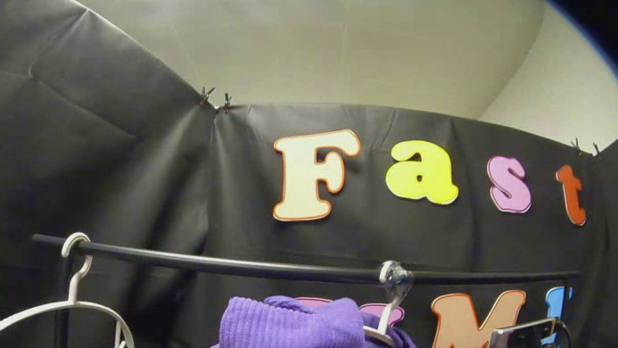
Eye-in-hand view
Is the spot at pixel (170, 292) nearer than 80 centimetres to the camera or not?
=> yes
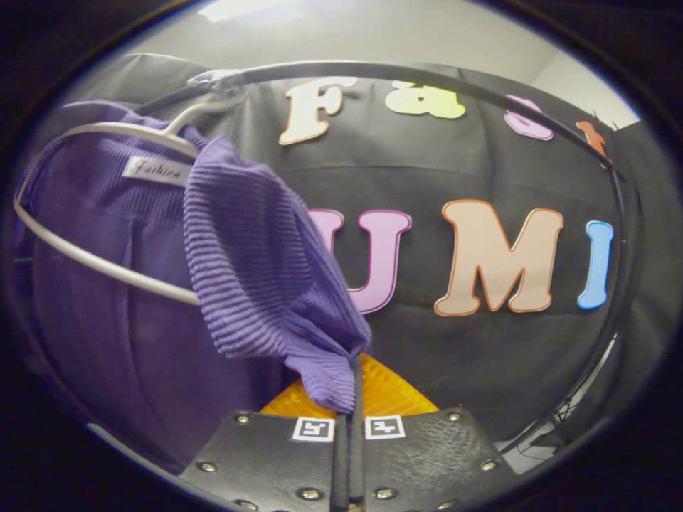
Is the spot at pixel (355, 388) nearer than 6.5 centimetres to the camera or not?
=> no
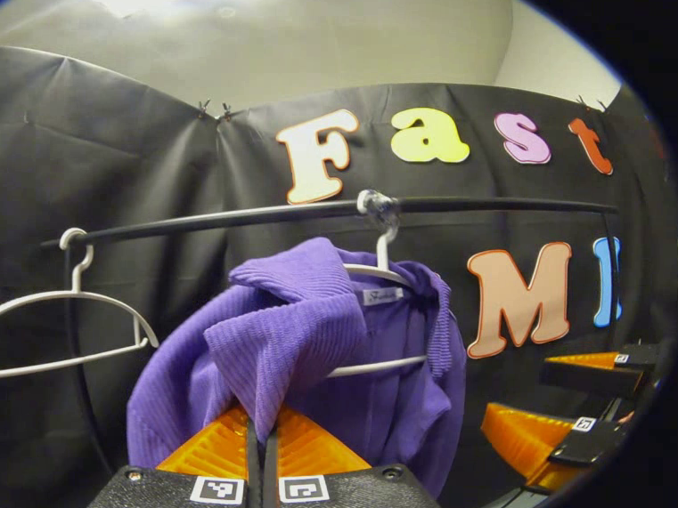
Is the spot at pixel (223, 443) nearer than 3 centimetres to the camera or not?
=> no
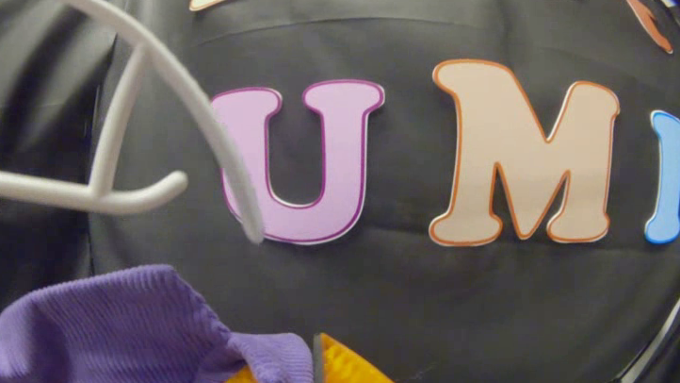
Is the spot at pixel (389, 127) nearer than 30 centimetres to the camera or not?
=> no
